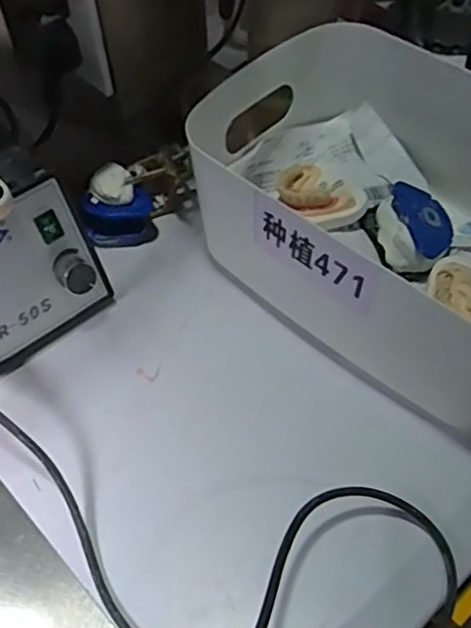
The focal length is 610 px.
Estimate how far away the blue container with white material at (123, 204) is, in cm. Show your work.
Edge pixels: (114, 162), (114, 247)
True size ≈ 7.1 cm
Size in the image = 247 − 162 = 85 px
Distance = focal length × true size / size in the image = 610 × 7.1 / 85 = 51.0 cm
